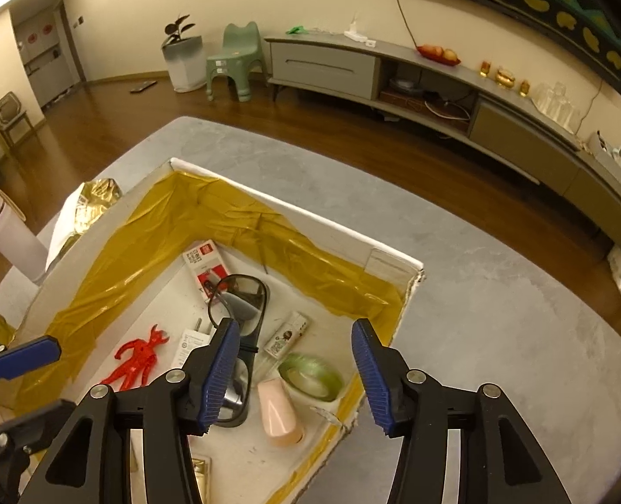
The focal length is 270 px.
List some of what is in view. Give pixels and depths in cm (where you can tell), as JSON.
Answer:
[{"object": "red figurine", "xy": [136, 358], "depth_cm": 20.1}, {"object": "pink case", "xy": [278, 414], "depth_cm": 16.4}, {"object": "white cylinder", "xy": [8, 236]}, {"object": "green tape roll", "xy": [311, 375], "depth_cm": 17.9}]

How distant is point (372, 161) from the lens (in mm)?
1146

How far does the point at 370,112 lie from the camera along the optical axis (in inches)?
55.75

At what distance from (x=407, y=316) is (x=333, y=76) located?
1301mm

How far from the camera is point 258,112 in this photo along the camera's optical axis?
1434 millimetres

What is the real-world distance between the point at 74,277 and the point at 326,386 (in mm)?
215

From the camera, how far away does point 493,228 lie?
3.069 feet

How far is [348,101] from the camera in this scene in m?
1.489

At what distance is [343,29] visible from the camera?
1156 mm

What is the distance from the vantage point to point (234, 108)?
4.863 ft

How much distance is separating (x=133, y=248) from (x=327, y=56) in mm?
1310

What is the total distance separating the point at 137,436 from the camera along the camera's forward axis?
0.164 metres

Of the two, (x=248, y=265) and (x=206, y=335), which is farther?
(x=248, y=265)

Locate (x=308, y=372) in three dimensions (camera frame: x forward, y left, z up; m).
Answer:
(0.179, 0.000, -0.086)

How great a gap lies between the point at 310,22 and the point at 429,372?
70.62 inches

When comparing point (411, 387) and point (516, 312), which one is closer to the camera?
point (411, 387)

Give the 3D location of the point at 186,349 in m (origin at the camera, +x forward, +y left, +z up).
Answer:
(0.206, 0.107, -0.085)

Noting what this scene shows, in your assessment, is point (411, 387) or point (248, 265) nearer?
point (411, 387)
